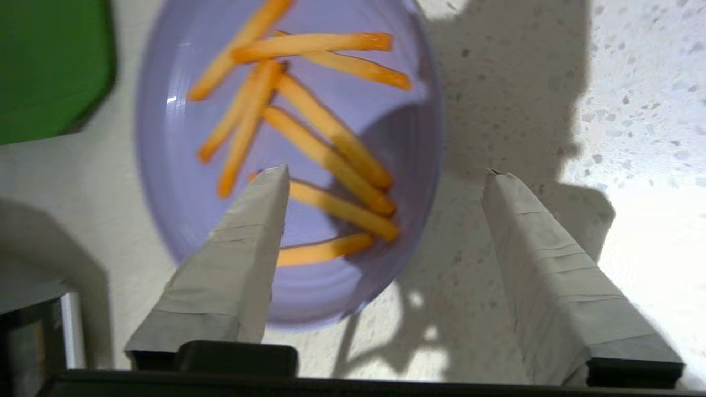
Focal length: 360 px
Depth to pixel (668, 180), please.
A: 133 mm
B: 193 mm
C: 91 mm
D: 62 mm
A

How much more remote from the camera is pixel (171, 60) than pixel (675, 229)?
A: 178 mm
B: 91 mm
B

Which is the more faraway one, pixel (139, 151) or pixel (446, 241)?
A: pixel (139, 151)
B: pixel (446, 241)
A

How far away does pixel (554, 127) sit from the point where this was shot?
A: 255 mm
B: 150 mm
B

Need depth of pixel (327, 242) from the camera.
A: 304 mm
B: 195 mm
B

